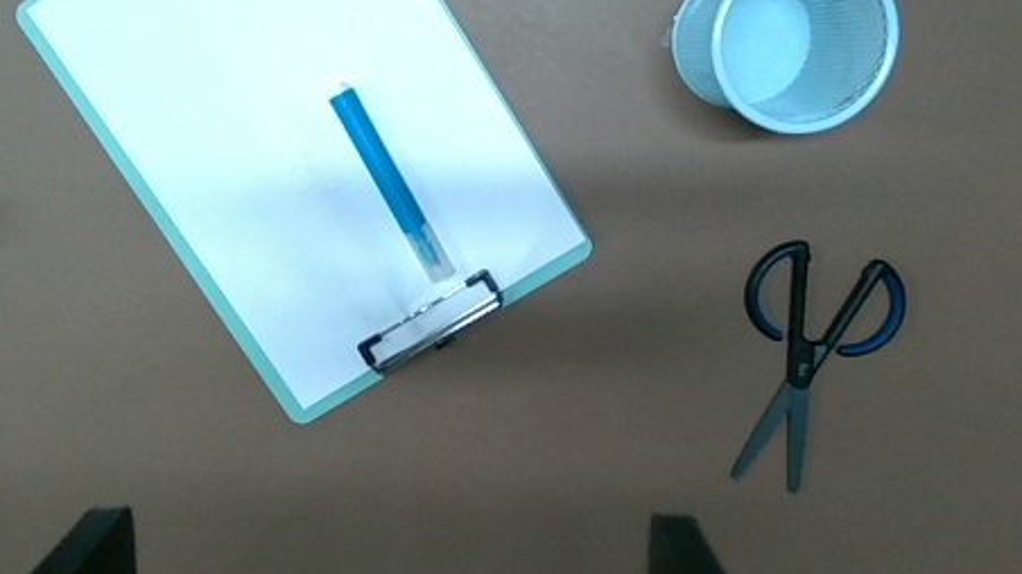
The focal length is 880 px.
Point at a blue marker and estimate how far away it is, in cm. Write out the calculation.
Pixel: (369, 145)
Edge pixels: (340, 94), (445, 279)
Apparent size = sqrt((445 - 340)^2 + (279 - 94)^2) = 213 px
Actual size: about 12.9 cm
Distance = focal length * actual size / apparent size = 880 * 12.9 / 213 = 53.3 cm
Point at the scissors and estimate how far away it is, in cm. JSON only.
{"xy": [806, 351], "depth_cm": 54.3}
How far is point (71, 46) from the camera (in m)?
0.525
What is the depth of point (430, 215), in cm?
53.6
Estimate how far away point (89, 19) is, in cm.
52.2
